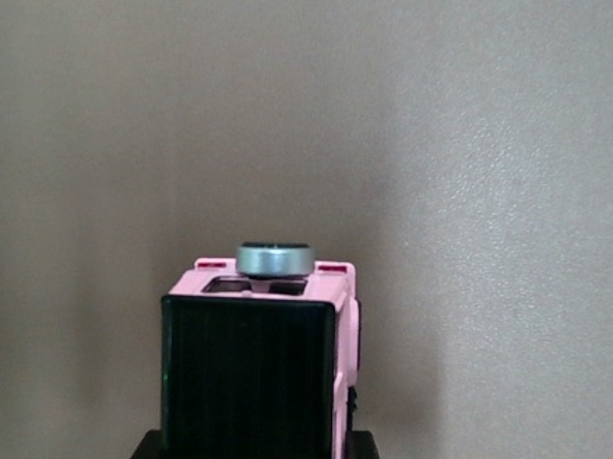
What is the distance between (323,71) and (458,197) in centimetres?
5.6

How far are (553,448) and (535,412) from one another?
0.012 metres

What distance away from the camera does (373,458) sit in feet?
0.452

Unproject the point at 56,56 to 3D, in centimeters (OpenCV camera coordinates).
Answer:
(-8.1, -5.6, 17.5)

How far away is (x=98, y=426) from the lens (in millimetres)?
178

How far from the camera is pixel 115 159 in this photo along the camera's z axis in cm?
17.4

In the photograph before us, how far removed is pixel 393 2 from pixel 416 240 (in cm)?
7.1

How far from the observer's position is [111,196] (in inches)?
6.88

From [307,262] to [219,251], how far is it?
0.043 meters

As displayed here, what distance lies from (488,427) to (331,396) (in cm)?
7.0

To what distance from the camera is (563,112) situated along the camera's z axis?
0.522 ft

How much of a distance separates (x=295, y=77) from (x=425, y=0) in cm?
4.4

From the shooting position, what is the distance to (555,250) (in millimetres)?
160

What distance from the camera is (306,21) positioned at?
0.546 feet

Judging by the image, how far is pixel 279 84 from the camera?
0.168m

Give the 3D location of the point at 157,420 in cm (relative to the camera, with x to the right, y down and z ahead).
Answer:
(-5.0, 6.3, 17.5)

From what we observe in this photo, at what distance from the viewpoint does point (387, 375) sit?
167 mm

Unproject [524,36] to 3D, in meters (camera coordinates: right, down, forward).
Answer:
(0.063, -0.056, 0.160)
